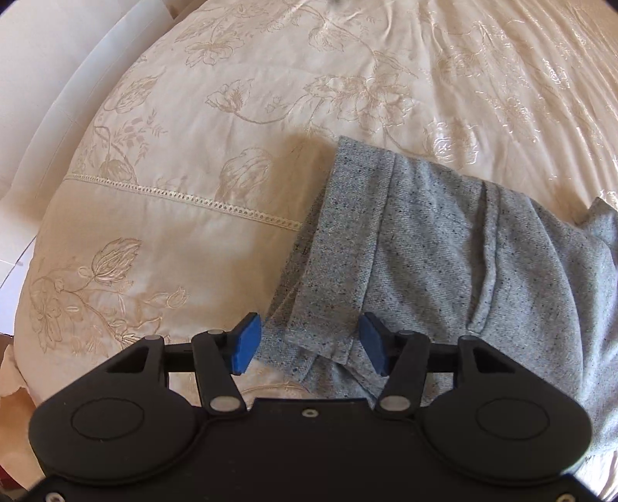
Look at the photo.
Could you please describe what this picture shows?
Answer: A black gripper with blue fingertips is positioned over a folded grey-blue garment lying on a shiny cream fabric cover with a floral design.
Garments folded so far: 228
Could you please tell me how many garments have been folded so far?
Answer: 228 garments
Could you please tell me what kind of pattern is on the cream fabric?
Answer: It has a floral pattern of flowers and leafy stems.
Is point (493, 70) located more distant from the camera compared to point (92, 338)? True or false?
Answer: True.
Guess how far point (332, 219) is from the lens. Give it in inches. Number only.
Answer: 6.3
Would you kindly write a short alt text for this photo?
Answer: Black gripper with blue tips reaching towards a grey garment on a cream floral cover.
